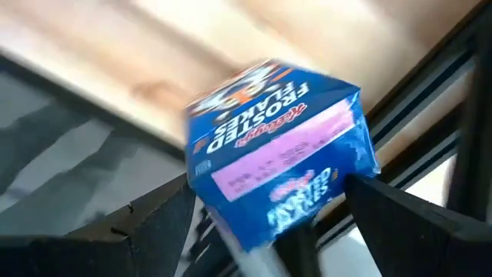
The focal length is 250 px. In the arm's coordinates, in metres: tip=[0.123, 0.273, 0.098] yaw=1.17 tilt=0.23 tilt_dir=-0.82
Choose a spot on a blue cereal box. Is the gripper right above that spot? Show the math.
Blue cereal box: at (280, 181)
Where the gripper would land: (275, 181)
Error right in the image ≈ 0.002 m
Error up in the image ≈ 0.011 m
Image right, in the arm's axes = (cos(yaw), sin(yaw)) = (cos(1.17), sin(1.17)) = (0.390, 0.921)
Image up, in the arm's axes = (-sin(yaw), cos(yaw)) = (-0.921, 0.390)
Move = error right · image right + error up · image up = 0.002 · (0.390, 0.921) + 0.011 · (-0.921, 0.390) = (-0.009, 0.006) m
Target = tip + move = (0.123, 0.273) + (-0.009, 0.006) = (0.114, 0.279) m
Distance to move = √((-0.009)² + 0.006²) = 0.011 m
Lined up (within 0.02 m)? 0.011 < 0.02, so yes
